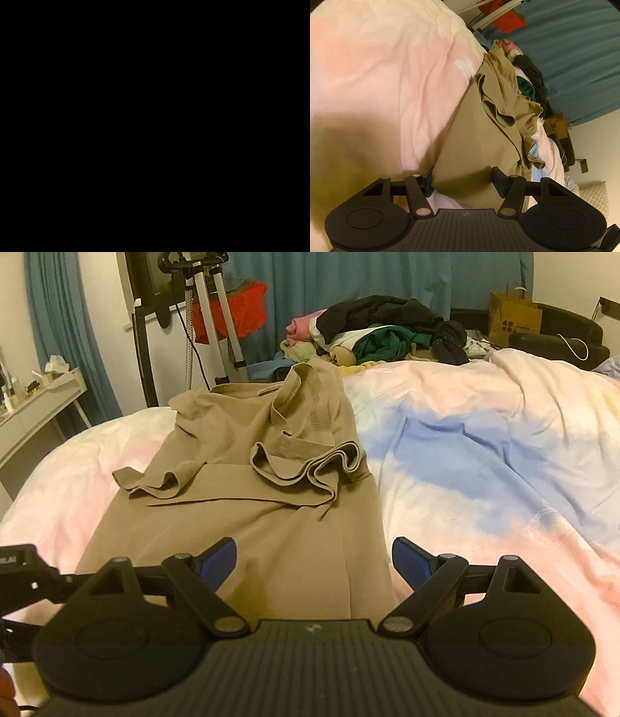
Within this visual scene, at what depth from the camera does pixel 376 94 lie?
0.114 meters

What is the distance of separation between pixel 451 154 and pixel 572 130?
6.923 ft

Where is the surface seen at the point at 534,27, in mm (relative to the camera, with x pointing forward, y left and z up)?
(923, -618, 976)

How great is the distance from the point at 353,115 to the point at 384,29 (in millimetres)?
137

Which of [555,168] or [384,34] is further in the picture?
[555,168]

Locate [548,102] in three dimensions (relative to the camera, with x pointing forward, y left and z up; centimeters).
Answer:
(148.6, -97.4, 39.9)

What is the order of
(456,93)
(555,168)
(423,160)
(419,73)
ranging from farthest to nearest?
(555,168) > (456,93) > (419,73) > (423,160)

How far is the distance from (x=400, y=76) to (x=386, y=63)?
2.3cm

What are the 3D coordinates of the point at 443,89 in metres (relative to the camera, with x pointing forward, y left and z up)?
(0.193, 0.031, 0.064)

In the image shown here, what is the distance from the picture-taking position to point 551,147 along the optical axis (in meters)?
0.664

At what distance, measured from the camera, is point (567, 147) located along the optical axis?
1407mm

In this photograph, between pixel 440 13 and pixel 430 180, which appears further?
pixel 440 13

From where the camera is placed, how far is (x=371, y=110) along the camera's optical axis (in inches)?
4.29

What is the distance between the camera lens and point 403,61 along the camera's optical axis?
14.6 centimetres

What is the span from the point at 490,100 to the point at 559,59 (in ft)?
4.679

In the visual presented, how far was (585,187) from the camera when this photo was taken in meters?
1.055

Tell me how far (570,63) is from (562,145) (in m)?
0.947

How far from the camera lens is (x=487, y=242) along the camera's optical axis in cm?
4.2

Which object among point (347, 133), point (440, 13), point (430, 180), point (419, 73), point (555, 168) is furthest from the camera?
point (555, 168)

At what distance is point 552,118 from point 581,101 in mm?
496

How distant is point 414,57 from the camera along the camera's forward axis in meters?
0.166

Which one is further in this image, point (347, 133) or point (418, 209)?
point (347, 133)

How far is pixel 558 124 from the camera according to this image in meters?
1.389
